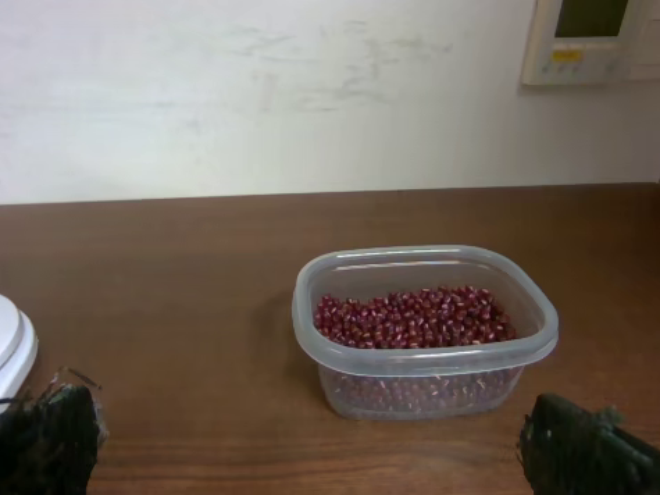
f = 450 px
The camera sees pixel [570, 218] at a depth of 56.8 cm.
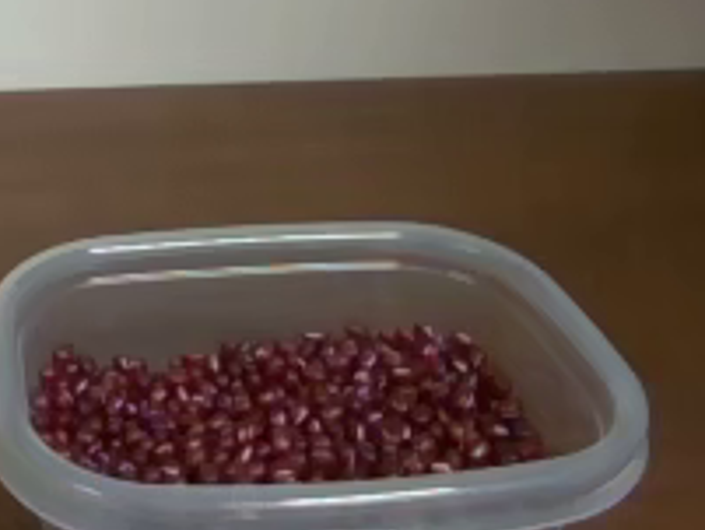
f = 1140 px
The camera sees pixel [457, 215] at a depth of 53.7 cm.
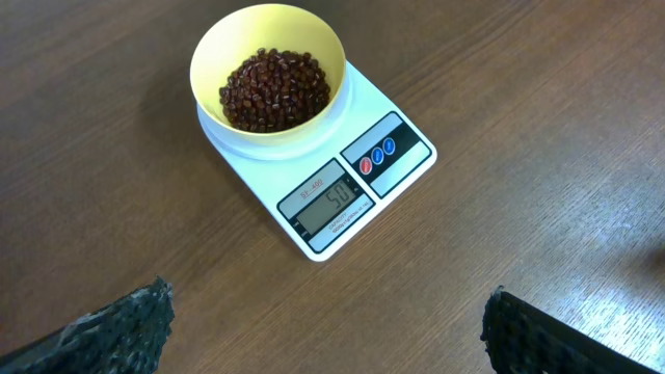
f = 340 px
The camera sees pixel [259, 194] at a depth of 29.0 cm.
